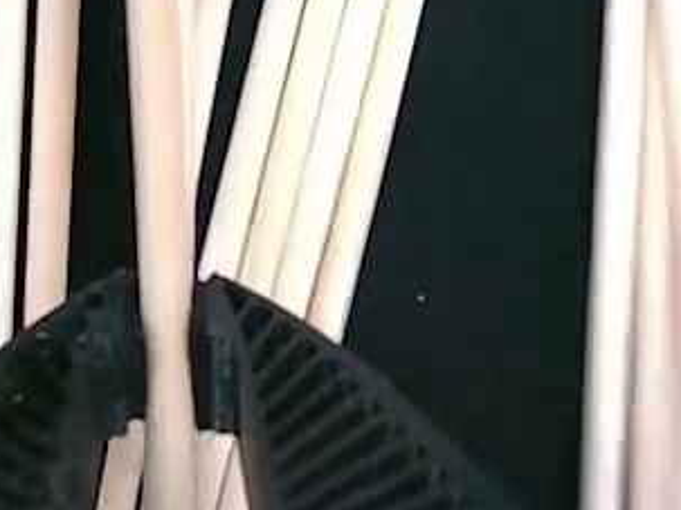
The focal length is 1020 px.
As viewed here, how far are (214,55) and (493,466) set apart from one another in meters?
0.077

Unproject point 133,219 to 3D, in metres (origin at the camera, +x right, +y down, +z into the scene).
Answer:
(-0.031, -0.005, 0.152)

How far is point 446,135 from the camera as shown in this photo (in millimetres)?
157

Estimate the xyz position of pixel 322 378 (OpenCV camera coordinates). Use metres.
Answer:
(-0.002, 0.014, 0.114)

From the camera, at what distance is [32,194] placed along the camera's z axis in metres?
0.148

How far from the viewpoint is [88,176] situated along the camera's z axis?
149 millimetres

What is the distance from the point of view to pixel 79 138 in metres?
0.148

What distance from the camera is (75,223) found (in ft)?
0.491

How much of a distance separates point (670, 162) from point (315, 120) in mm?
55

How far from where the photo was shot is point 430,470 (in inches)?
3.92

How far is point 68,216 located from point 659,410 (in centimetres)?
9.7

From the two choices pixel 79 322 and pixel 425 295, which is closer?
pixel 79 322

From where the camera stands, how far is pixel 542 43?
0.158 m

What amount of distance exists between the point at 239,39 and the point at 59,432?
7.1 centimetres

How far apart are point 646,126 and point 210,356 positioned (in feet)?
0.263

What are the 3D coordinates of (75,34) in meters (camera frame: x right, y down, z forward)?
(-0.039, -0.032, 0.145)

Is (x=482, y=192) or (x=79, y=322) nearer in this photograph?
(x=79, y=322)

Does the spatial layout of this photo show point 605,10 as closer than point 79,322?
No

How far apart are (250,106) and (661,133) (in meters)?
0.064

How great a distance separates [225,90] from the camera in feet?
0.493

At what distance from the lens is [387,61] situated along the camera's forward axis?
153 mm
